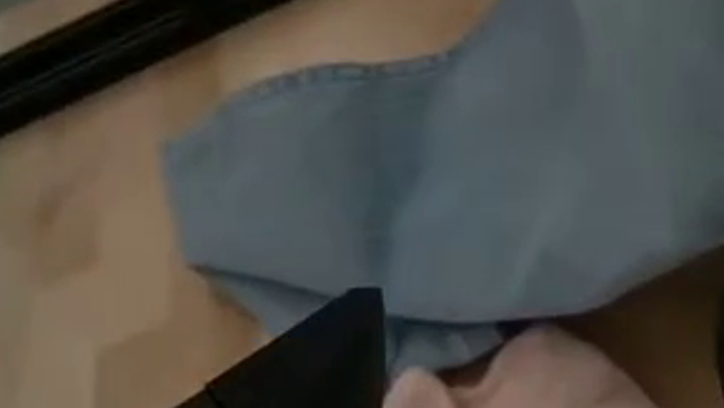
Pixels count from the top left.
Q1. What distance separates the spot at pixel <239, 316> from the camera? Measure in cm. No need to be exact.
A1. about 41 centimetres

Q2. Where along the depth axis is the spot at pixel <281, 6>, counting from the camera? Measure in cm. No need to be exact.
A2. about 59 centimetres

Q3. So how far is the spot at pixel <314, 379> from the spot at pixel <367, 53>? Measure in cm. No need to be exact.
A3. about 45 centimetres

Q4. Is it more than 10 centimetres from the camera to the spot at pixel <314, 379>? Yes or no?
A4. no

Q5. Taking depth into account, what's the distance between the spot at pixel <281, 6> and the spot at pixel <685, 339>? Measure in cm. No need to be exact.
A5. about 39 centimetres

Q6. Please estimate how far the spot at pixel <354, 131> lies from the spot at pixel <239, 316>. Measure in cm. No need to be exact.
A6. about 13 centimetres

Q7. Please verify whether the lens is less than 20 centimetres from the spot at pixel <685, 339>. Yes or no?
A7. no

